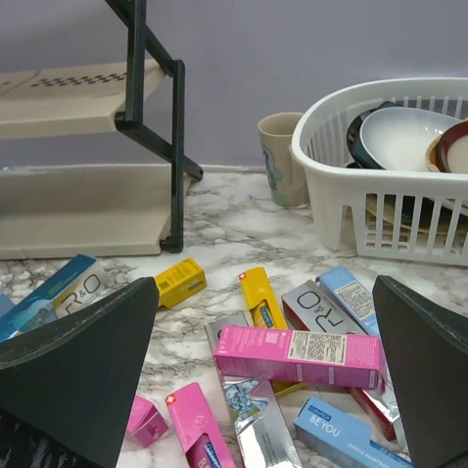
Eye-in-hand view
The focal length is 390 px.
Operator: Someone sees this photo directly on a screen. Which half, left or right, should they look at to find the teal-blue carton located at 338,282?
Robot: Right.
Operator: Which side of the image centre has room free of the teal-blue carton located at 338,282, right or left?
Robot: Left.
